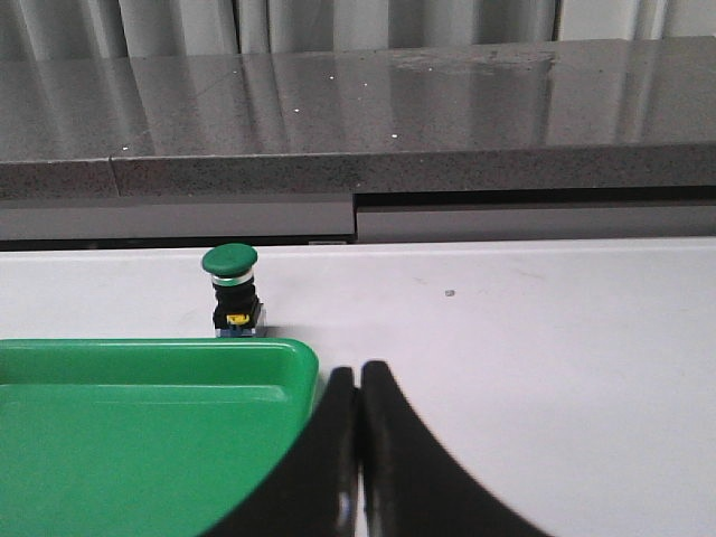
For a narrow frame that holds only half the photo, left or right, which half should go in so the green button located at (227, 260) is excluded?
a: left
b: right
b: right
Should the camera pan left to bring the green tray located at (132, 436) to the centre of the shot?
a: no
b: yes
b: yes
Suppose the gripper grabbed at its current spot and missed the green button located at (227, 260); from the camera's view, was the miss to the right or left of the green button located at (227, 260)?
a: left
b: right
b: right
